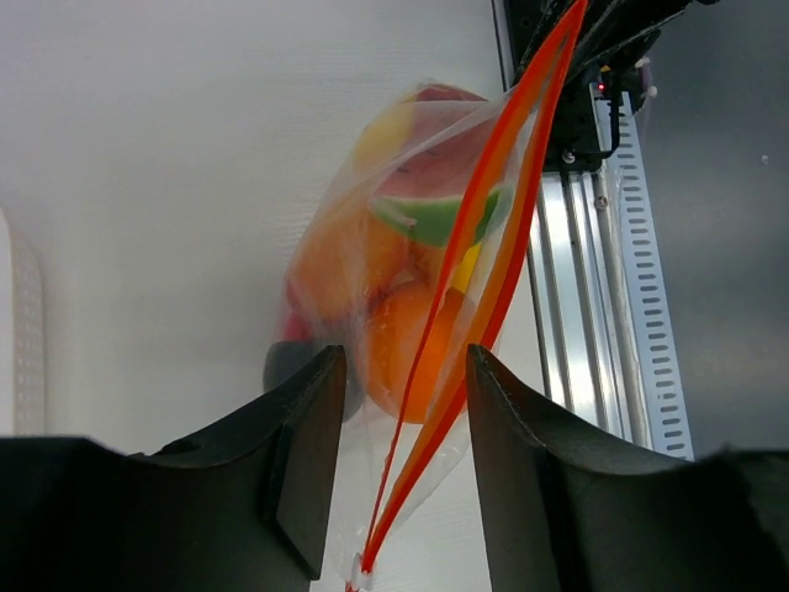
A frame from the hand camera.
Tell me the gap between the fingertips and the white basket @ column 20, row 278. [m]
Answer:
about 0.285 m
